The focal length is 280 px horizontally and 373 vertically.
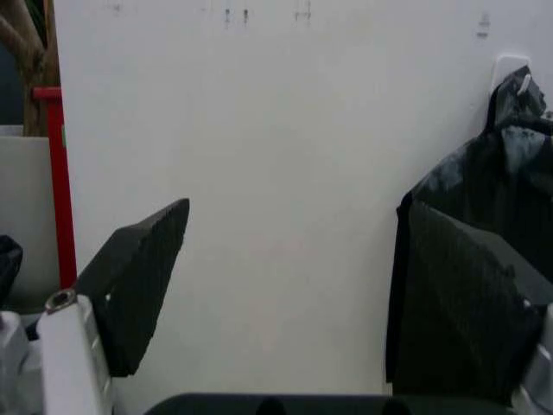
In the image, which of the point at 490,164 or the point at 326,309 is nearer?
the point at 490,164

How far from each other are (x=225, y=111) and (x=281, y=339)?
0.333m

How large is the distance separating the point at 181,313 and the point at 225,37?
0.388 m

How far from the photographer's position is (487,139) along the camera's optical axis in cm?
42.2

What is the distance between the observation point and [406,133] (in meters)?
0.465

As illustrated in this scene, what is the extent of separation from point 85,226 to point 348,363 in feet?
1.774

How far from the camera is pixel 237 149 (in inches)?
19.24

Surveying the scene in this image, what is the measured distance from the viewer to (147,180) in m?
0.508

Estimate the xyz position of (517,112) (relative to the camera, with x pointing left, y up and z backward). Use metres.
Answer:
(-0.361, 0.106, -0.413)

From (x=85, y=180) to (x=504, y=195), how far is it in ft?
2.328

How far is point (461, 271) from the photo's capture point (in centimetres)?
9.1

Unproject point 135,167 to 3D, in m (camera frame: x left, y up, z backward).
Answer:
(0.254, 0.056, -0.506)

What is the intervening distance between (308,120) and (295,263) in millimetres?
191

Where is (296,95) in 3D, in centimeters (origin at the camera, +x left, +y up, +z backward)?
(-3.7, 14.2, -46.9)

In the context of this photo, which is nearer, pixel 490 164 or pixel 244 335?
pixel 490 164

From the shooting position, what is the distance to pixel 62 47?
0.481 m

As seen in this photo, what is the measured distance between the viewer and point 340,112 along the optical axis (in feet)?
1.535

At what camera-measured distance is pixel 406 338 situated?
479mm

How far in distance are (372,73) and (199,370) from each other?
52.5cm

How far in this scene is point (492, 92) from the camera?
44.3 centimetres
